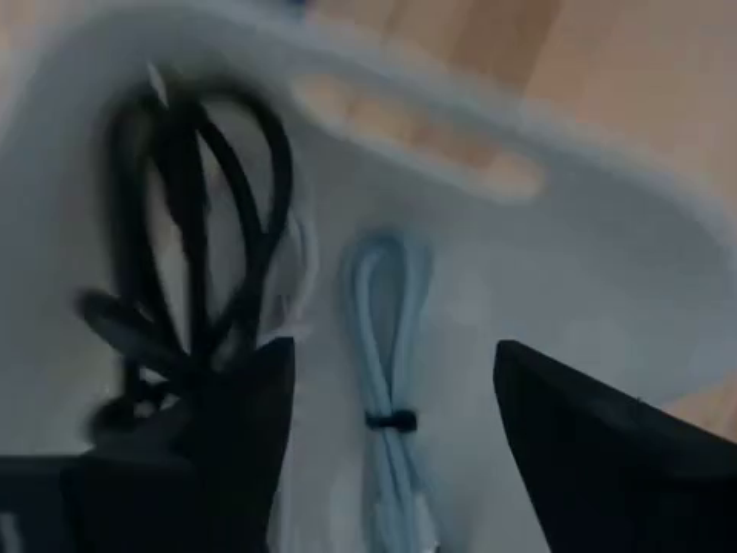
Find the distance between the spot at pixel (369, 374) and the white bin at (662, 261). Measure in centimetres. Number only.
10
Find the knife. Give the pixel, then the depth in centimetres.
no knife in this image
